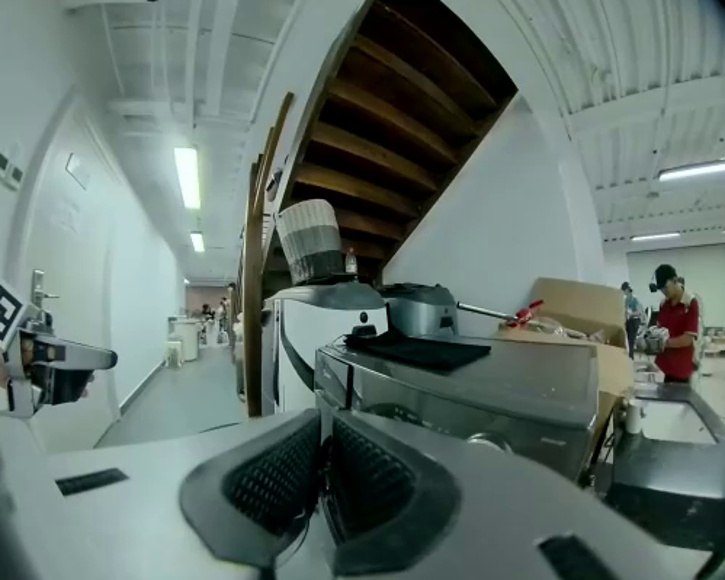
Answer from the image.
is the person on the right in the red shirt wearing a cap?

Yes, they have a dark cap on.

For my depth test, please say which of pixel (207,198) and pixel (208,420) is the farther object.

Pixel (207,198)

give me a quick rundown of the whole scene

It's an indoor workspace seen through a wide-angle lens, with black gripper jaws in front and dark appliances just beyond them under a wooden staircase. A white hallway with a door runs off to the left. On the right there's an open cardboard box and a person in a red shirt, with more people in the background.

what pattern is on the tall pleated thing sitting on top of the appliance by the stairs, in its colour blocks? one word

Striped

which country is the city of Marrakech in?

Morocco

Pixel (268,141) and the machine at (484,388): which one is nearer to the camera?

The machine at (484,388)

